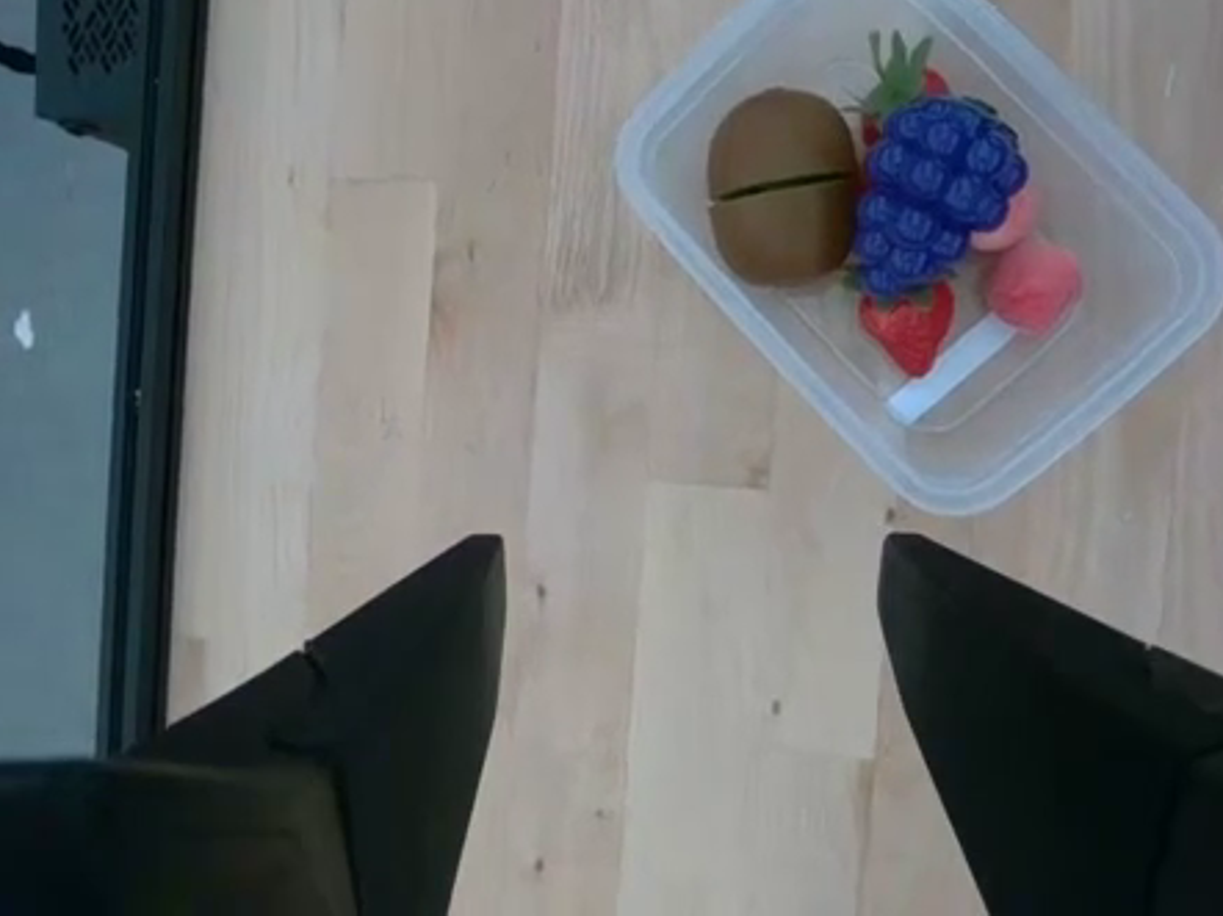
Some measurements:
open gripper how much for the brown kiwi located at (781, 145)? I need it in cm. 4.8 centimeters
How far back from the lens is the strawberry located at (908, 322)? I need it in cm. 30.0 centimeters
